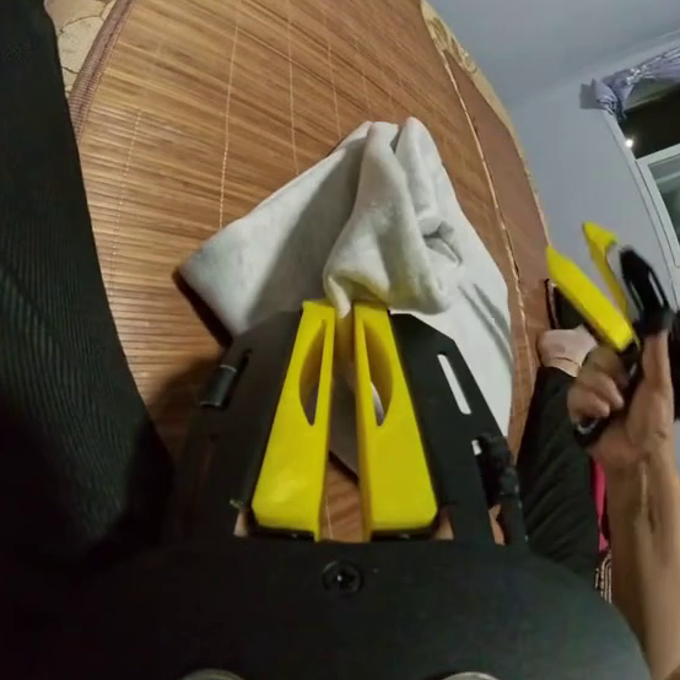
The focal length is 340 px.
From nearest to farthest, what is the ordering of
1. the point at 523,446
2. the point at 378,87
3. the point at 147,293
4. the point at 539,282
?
the point at 147,293 → the point at 378,87 → the point at 523,446 → the point at 539,282

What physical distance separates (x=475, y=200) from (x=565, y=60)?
7.306 feet

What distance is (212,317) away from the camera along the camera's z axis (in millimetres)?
204

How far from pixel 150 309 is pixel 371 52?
533 mm

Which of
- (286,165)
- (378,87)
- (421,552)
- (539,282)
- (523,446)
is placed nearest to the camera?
(421,552)

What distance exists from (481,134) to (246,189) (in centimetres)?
88.4

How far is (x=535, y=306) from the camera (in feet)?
2.655

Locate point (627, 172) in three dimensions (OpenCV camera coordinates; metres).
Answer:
(1.851, -1.029, 1.570)

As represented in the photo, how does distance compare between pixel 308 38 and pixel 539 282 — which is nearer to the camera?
pixel 308 38

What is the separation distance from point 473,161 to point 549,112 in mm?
2097

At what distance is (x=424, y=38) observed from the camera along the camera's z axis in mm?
701

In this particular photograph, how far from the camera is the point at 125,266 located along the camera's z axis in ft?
0.549

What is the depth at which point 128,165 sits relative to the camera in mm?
169

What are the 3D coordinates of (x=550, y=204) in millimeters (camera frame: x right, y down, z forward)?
(1401, -875, 1923)

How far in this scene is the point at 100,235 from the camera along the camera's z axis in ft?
0.512

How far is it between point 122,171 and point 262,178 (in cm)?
10.9

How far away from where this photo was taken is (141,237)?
0.574 feet

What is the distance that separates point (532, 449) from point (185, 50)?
71.8cm

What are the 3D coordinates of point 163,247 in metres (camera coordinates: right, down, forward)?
(-0.105, -0.053, 0.185)

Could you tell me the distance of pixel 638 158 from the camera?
153.8 centimetres

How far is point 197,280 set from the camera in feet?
0.598

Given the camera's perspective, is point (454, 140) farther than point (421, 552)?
Yes
